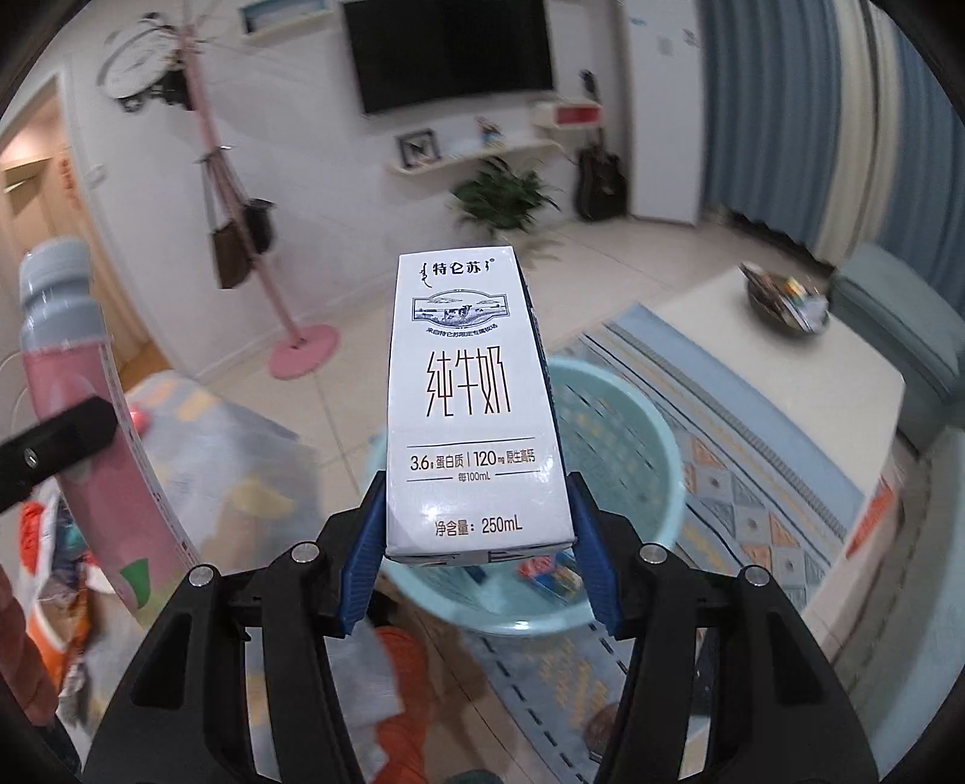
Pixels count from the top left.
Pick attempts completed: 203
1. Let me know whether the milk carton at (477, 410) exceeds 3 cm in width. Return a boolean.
true
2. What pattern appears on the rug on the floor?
Triangles and stripes
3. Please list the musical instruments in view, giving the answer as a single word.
Guitar
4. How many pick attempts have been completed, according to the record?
A total of 203 pick attempts have been completed.
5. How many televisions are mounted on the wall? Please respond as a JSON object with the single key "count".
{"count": 1}
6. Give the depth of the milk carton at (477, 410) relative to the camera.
The milk carton at (477, 410) sits about 11.9 cm away.
